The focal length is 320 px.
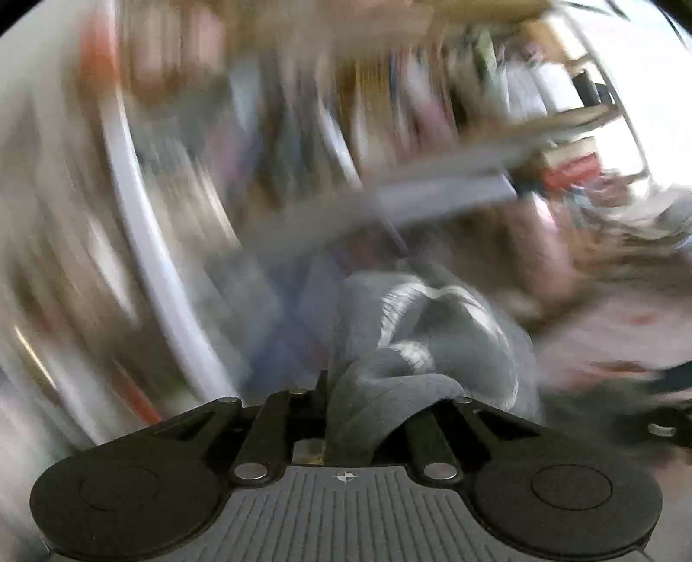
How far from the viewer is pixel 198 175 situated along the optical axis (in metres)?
0.440

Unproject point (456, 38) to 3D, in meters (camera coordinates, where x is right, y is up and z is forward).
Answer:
(0.206, 0.489, 0.433)

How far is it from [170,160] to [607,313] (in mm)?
711

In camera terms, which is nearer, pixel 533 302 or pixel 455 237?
pixel 533 302

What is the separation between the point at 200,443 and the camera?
0.066 m

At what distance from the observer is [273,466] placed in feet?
0.200

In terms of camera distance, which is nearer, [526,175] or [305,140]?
[305,140]

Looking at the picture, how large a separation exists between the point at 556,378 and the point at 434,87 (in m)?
0.503

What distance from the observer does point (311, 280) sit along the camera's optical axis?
0.510 metres

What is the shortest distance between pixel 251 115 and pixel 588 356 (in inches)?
23.90

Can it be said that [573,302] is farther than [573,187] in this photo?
No

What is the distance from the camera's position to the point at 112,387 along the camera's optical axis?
59.9 cm

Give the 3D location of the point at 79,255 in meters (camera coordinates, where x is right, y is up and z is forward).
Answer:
(-0.452, 0.073, 0.403)

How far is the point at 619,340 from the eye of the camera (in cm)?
28.9

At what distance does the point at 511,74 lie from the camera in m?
0.385

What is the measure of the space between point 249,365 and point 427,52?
0.658 meters

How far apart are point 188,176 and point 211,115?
110mm

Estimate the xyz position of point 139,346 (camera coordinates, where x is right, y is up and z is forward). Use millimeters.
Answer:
(-445, -105, 585)

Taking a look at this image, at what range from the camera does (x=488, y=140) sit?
0.464 m

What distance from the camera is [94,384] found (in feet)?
1.858

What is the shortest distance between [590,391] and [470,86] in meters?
0.490
